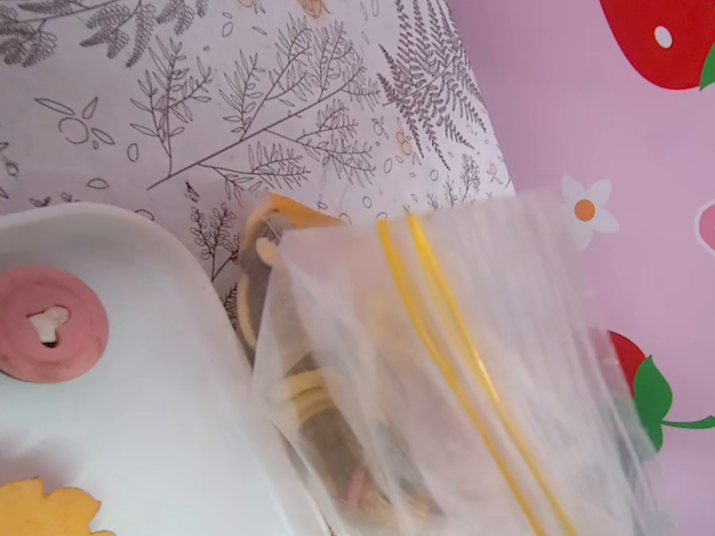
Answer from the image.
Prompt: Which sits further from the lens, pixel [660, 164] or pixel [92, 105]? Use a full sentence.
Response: Of pixel [92, 105] and pixel [660, 164], the camera is farther from pixel [660, 164].

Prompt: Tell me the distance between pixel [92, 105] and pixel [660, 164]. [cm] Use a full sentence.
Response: The straight-line distance between pixel [92, 105] and pixel [660, 164] is 38.9 cm.

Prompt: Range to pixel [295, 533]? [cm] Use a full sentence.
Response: The z-distance from the camera to pixel [295, 533] is 20.9 cm.

